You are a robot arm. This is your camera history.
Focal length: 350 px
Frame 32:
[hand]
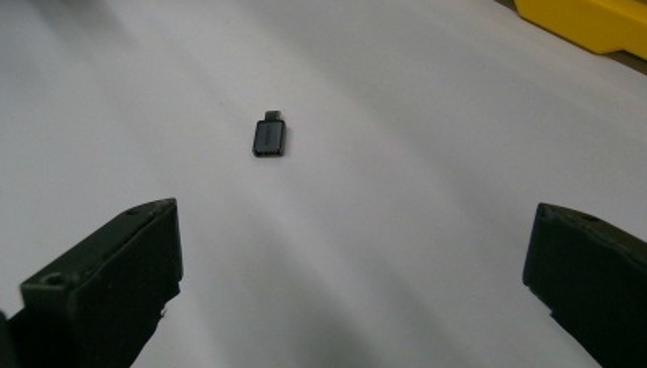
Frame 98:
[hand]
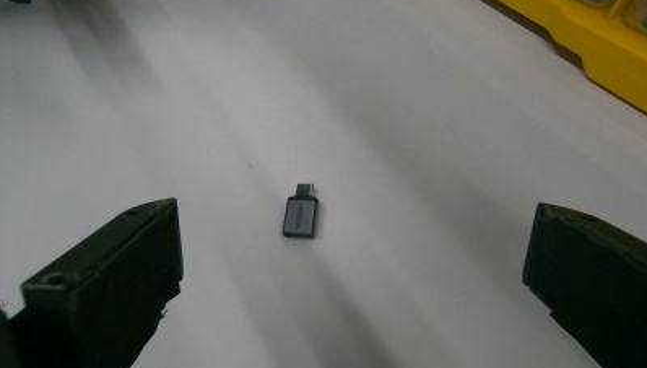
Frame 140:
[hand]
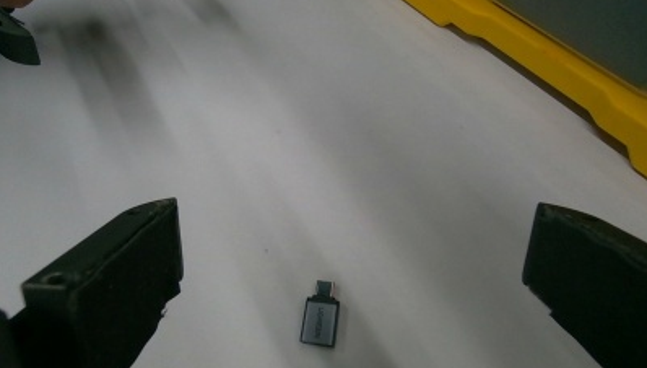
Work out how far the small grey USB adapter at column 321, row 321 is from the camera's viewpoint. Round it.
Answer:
15 cm
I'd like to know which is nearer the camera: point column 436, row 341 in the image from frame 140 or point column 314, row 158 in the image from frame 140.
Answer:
point column 436, row 341 in the image from frame 140
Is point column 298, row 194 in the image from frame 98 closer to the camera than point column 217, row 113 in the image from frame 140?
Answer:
yes
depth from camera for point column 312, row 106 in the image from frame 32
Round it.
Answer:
19 cm
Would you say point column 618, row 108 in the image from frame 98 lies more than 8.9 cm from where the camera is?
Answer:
yes
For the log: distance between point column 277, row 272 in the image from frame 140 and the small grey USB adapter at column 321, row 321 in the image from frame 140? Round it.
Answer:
3 cm
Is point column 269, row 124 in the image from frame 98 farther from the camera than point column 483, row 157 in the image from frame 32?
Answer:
yes
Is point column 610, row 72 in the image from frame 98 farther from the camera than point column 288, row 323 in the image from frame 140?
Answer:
yes
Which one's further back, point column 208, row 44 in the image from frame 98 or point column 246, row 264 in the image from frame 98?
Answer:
point column 208, row 44 in the image from frame 98
